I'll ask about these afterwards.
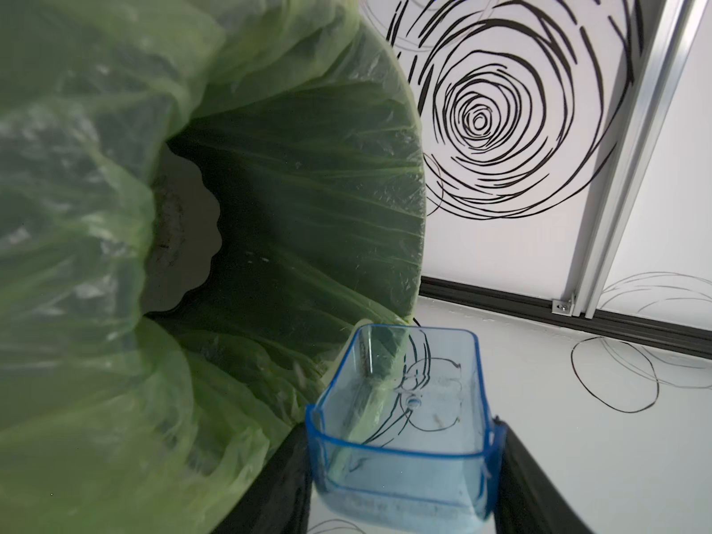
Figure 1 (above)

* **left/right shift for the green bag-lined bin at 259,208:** Left 13.0 centimeters.
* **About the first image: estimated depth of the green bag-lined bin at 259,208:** 27.1 centimeters.
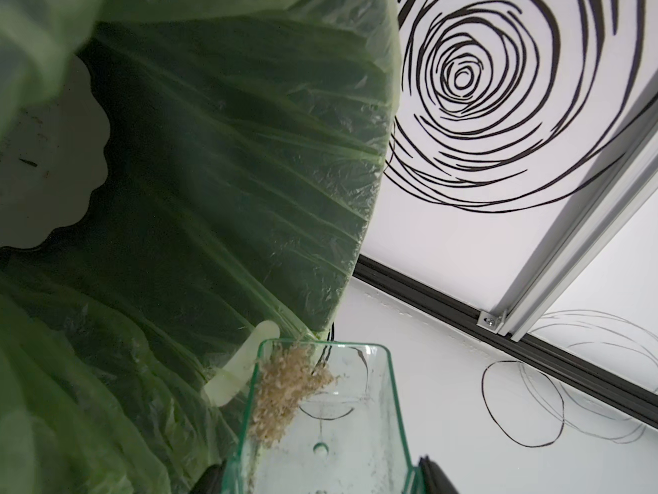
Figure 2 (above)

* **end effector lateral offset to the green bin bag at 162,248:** Left 11.4 centimeters.
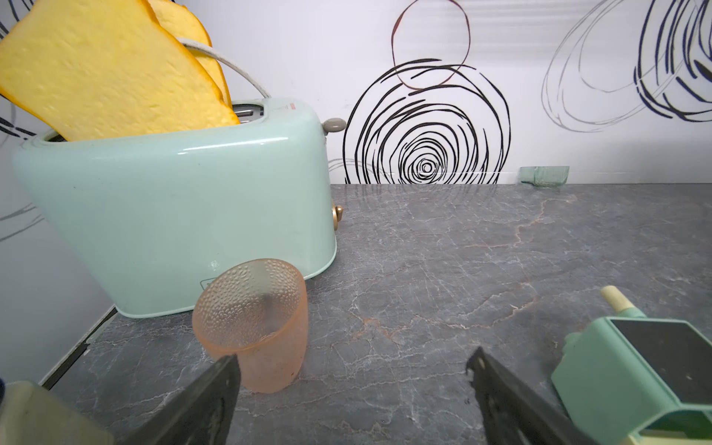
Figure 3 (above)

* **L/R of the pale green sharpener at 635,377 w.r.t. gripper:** Right.
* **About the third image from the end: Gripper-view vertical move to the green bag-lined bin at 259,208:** Up.
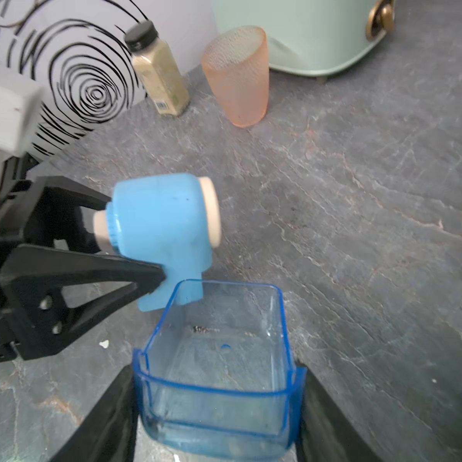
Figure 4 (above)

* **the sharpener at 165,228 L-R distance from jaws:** Left 3.1 centimeters.
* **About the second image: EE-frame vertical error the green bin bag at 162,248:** Up 0.4 centimeters.
